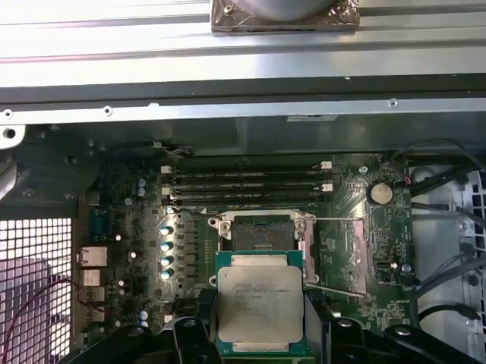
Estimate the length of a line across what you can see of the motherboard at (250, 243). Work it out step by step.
Real span ≈ 30.2 cm
Edge pixels: (86, 243), (412, 243)
Apparent span = 412 - 86 = 326 px
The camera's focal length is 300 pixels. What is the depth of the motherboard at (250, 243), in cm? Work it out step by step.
Distance from the camera = focal length * real span / apparent span = 300 * 30.2 / 326 = 27.8 cm
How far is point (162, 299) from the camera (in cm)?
28.4
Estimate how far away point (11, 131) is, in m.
0.151
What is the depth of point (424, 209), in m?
0.300
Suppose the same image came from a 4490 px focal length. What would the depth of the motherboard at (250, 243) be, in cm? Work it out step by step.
Distance from the camera = focal length * real span / apparent span = 4490 * 30.2 / 326 = 415.9 cm
